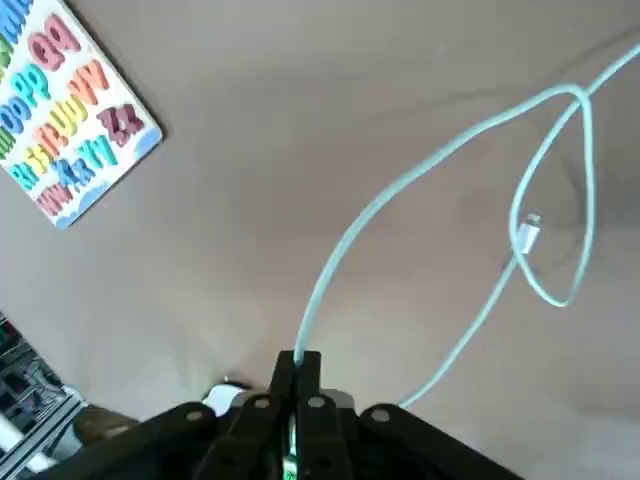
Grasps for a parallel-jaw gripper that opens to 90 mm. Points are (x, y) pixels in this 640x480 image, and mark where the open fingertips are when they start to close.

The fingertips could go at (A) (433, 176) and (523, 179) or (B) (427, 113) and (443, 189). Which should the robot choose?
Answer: B

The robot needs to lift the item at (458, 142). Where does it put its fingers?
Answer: [[426, 111], [451, 188]]

